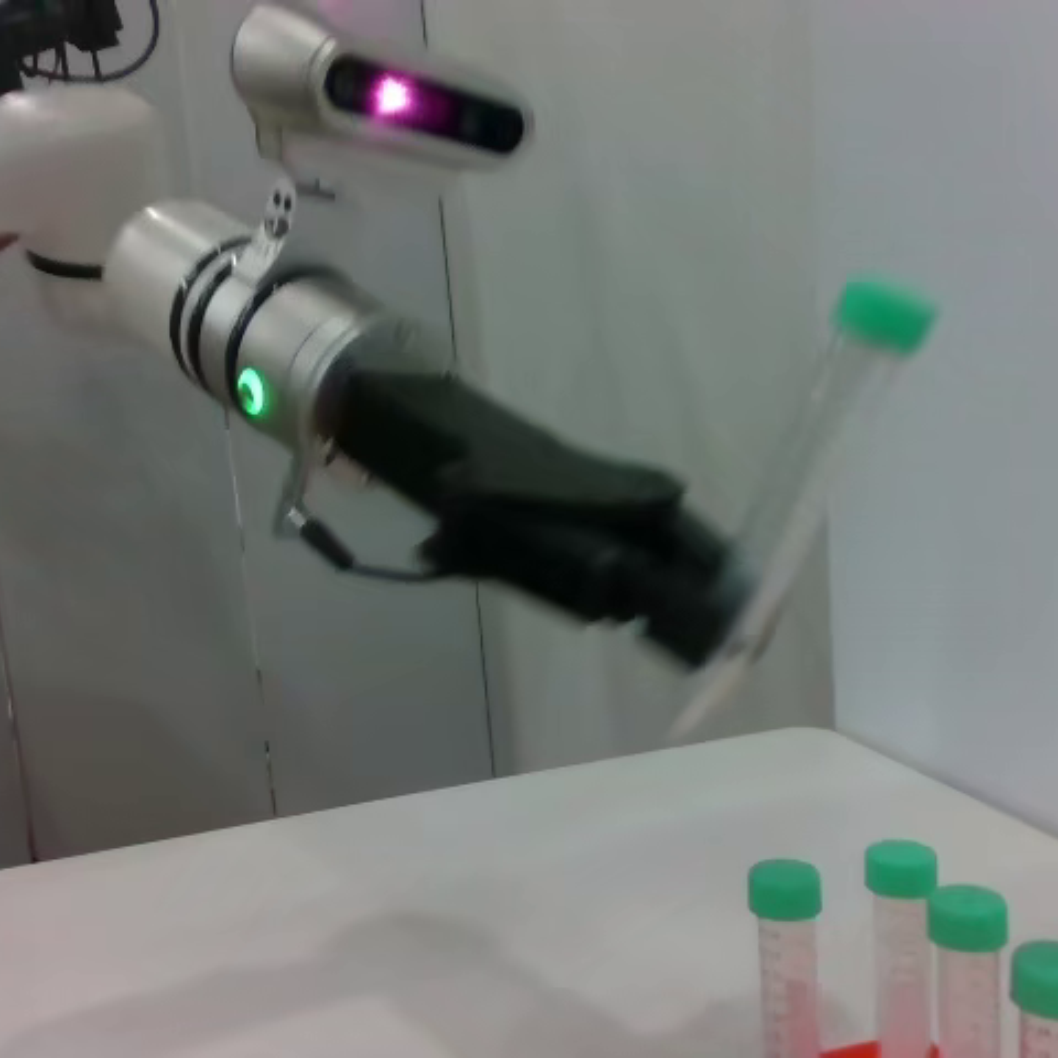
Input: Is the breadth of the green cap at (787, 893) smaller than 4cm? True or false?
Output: true
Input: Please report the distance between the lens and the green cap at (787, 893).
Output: It's roughly 39.6cm from the lens.
